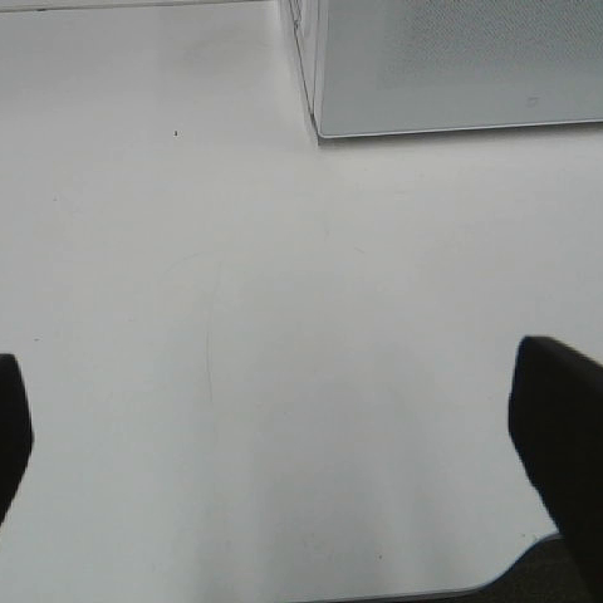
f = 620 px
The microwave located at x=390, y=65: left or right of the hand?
right
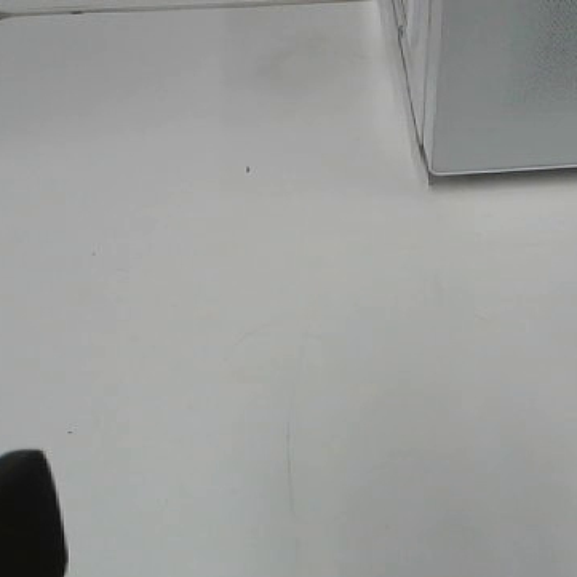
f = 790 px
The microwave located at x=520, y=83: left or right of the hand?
right
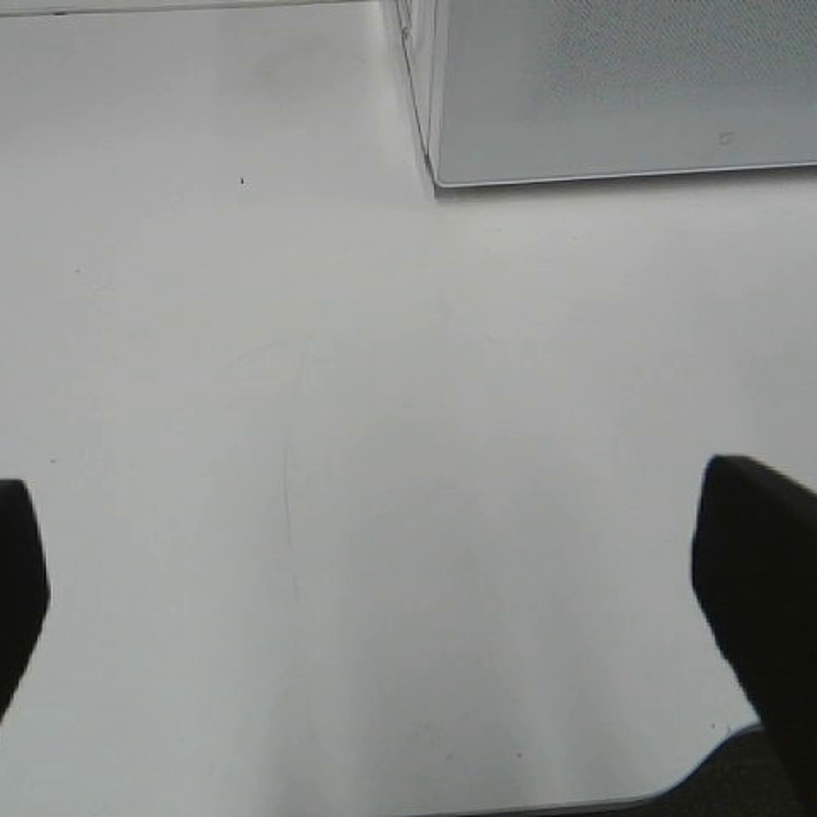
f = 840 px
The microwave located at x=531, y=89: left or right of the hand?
right
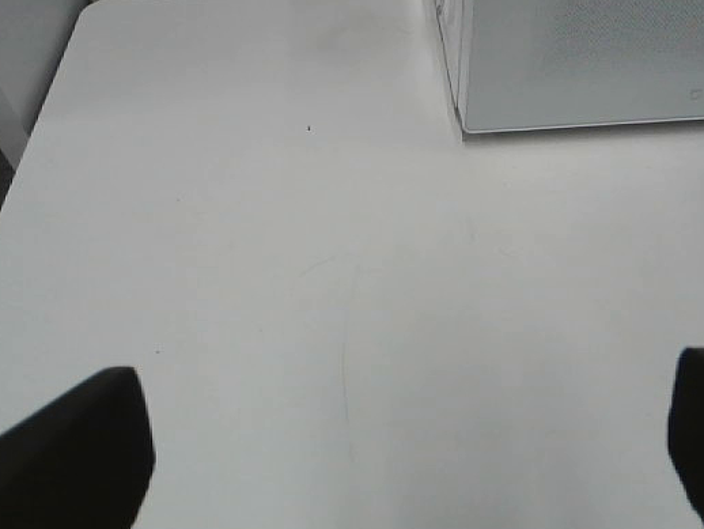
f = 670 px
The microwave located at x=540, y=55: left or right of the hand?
right
